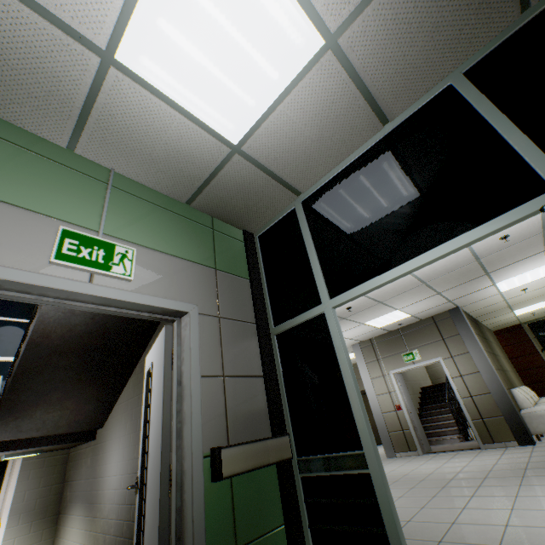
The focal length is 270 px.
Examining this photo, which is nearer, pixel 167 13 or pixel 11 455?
pixel 167 13

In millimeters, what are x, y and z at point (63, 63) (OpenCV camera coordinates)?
(-1271, -1271, 1656)

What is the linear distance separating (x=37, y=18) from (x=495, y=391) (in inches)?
369

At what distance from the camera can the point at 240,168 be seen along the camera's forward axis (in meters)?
2.51

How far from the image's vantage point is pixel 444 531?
2.82 meters

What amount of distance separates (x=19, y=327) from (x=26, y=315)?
0.32 metres

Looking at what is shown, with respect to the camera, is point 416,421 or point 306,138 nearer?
point 306,138

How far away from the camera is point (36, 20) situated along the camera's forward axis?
4.85 feet

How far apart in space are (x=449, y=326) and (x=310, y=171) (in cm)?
713

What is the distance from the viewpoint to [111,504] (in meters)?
3.94

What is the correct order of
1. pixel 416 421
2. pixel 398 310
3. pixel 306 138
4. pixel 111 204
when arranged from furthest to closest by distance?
pixel 416 421
pixel 398 310
pixel 306 138
pixel 111 204

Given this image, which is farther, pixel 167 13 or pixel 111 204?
pixel 111 204

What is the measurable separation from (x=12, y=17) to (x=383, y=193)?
2552 mm

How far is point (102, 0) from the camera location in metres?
1.46

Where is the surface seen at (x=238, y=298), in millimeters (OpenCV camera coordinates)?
(-338, 255, 2672)

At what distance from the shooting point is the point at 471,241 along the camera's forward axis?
67.5 inches

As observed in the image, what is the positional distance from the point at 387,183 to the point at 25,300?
2653mm

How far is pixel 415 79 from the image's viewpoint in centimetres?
209

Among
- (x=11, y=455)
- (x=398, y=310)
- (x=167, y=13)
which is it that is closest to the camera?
(x=167, y=13)

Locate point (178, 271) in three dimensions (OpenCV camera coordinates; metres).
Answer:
(-0.80, -0.01, 2.31)

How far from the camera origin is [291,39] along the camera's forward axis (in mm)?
1744

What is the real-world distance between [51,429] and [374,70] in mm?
6339

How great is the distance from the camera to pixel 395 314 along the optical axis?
7.24 meters
